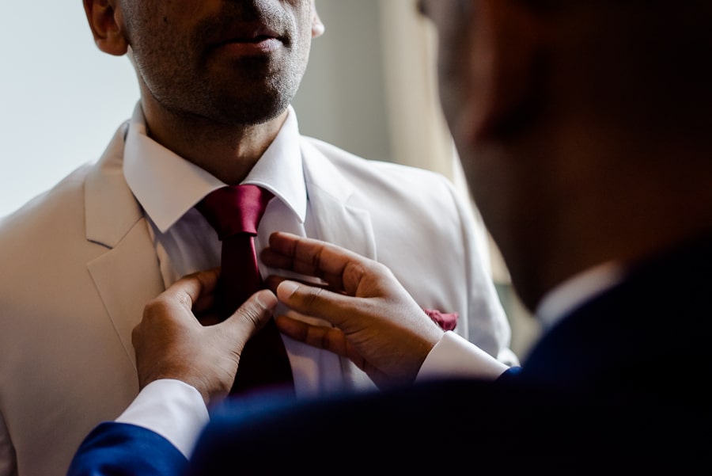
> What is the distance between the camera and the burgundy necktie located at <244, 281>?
36.0 inches
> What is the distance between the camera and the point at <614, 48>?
22.7 inches
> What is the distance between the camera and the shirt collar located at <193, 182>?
37.4 inches
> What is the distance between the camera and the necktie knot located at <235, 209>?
36.8 inches
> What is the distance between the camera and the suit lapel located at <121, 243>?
36.8 inches
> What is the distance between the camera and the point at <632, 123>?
22.6 inches
